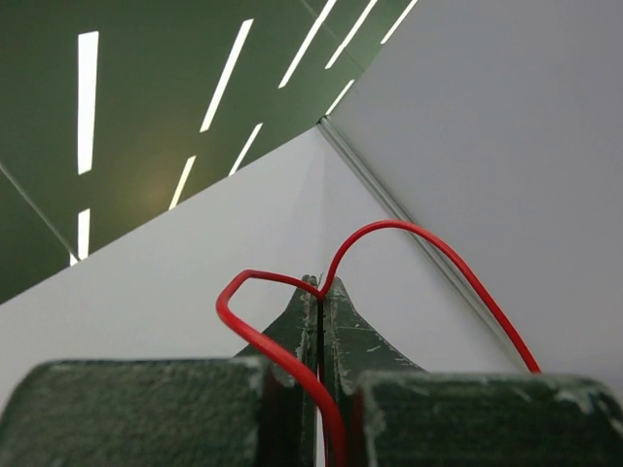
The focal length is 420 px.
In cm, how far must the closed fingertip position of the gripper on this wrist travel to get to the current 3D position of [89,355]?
66.3

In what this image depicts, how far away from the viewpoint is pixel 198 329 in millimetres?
769

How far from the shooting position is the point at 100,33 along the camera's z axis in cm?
218.2

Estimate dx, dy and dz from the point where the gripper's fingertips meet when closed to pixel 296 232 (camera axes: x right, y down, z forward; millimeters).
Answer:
(-37, -23, 805)

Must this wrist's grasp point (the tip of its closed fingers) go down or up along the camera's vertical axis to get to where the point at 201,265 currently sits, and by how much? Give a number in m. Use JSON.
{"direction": "down", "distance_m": 0.042}

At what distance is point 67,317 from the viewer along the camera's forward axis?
0.687 meters

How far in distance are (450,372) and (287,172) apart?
0.964 m

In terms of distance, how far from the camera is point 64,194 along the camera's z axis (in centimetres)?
271.8

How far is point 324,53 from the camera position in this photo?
352.8 cm

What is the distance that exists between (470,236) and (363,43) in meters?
3.076

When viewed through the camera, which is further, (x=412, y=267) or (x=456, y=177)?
(x=412, y=267)

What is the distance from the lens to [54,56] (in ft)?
6.870

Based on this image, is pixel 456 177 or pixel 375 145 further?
pixel 375 145

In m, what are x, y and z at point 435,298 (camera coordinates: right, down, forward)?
(0.316, 0.164, 1.058)

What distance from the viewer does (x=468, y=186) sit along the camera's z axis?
0.945m

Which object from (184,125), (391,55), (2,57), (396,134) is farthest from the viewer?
(184,125)

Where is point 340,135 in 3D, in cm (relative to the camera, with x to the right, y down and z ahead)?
(7.7, -26.0, 111.6)

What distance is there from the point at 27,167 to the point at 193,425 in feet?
9.464

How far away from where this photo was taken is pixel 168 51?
252.3 cm

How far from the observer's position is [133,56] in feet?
7.868

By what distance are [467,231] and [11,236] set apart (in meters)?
2.759

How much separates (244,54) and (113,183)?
4.218ft

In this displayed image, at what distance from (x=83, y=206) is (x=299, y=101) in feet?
6.503

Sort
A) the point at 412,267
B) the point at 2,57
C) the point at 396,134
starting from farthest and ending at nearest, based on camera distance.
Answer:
1. the point at 2,57
2. the point at 412,267
3. the point at 396,134

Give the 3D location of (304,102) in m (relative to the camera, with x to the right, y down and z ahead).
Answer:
(-0.064, -1.206, 3.874)

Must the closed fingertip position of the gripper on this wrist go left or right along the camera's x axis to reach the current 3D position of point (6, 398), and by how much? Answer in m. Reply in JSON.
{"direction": "left", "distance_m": 0.027}

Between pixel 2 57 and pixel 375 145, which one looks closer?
pixel 375 145
